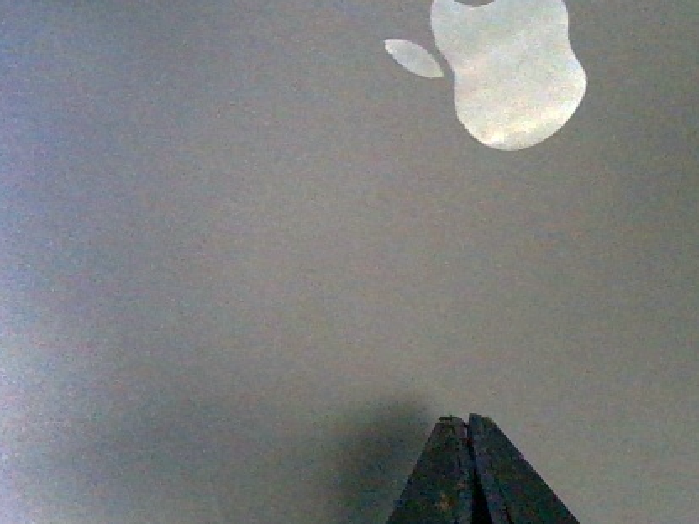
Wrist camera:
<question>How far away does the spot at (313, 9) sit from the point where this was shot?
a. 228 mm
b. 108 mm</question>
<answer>b</answer>
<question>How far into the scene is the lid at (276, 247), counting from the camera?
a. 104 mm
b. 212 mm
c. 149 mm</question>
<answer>a</answer>
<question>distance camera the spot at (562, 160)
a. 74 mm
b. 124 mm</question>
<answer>b</answer>
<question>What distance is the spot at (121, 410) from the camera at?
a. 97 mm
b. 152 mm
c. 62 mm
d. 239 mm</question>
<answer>a</answer>
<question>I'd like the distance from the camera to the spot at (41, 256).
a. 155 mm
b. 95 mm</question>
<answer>b</answer>
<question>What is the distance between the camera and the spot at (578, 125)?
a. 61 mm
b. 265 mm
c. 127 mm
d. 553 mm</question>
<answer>c</answer>
